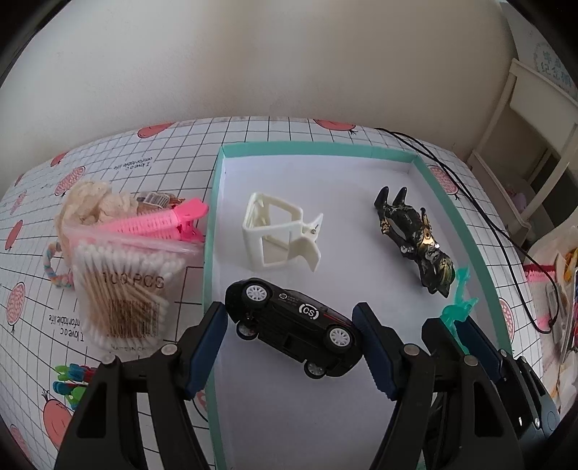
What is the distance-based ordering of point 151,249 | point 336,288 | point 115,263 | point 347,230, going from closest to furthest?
point 115,263 < point 151,249 < point 336,288 < point 347,230

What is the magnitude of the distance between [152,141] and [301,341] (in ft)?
1.075

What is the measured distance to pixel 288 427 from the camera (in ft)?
0.339

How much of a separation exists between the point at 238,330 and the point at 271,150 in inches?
6.76

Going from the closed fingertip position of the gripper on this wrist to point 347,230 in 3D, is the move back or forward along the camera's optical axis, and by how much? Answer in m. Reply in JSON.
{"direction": "forward", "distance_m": 0.053}

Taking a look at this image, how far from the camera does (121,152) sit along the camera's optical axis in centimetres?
24.4

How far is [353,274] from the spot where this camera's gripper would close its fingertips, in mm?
61

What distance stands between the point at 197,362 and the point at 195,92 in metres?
0.407

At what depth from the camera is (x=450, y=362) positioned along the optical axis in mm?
63

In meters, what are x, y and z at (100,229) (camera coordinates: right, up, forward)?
(-0.126, 0.013, 0.109)

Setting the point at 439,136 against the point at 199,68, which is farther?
the point at 439,136

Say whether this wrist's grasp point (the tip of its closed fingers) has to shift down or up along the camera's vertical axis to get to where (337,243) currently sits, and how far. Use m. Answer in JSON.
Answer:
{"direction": "up", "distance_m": 0.039}

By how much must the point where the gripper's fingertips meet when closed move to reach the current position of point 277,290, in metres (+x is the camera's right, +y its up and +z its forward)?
(-0.005, 0.015, -0.026)

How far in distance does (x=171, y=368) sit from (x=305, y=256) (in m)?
0.101

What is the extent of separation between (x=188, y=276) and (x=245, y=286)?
0.076 meters

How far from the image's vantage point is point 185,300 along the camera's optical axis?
145mm

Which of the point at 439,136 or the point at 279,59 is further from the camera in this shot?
the point at 439,136

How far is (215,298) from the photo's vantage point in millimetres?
135

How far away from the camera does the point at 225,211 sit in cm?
18.6

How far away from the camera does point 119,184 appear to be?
206mm

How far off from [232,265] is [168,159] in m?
0.177

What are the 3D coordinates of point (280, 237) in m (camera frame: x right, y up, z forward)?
(-0.004, 0.007, 0.129)

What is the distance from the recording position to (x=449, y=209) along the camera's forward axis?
186mm

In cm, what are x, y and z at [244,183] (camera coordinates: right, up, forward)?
(-4.3, 6.3, 20.5)

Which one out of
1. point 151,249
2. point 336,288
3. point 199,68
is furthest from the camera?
point 199,68

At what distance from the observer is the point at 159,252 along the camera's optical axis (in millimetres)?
118

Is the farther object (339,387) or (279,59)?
(279,59)
